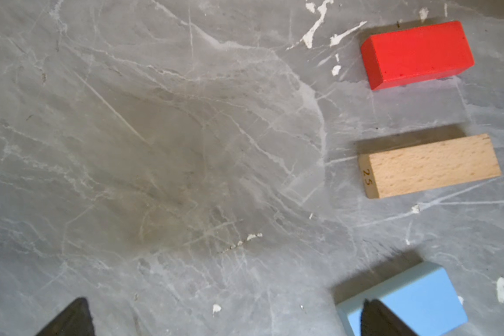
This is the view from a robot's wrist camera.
I'd like to know the width of the red rectangular block seen at [425, 52]. About 0.031 metres.
Give me a length estimate for the tan wood block seen at [431, 165]. 0.076 metres or so.
For the light-blue block seen at [419, 293] and the red rectangular block seen at [425, 52], which is farther from the camera? My answer is the red rectangular block.
How far do you reckon the red rectangular block seen at [425, 52] is from the light-blue block seen at [419, 293]? ~0.131 metres
how far away is the tan wood block seen at [431, 165] from the camera in this shot Around 0.168 metres.
